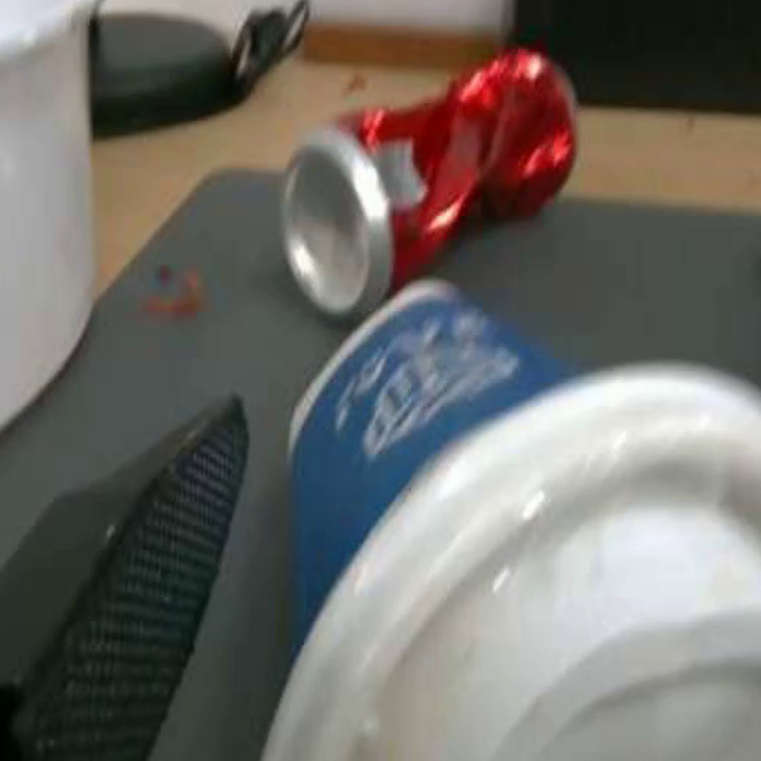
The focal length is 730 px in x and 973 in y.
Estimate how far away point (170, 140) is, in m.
0.425
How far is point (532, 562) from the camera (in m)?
0.084
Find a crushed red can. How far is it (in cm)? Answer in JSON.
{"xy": [386, 183], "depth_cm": 26.9}
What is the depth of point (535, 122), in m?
0.335
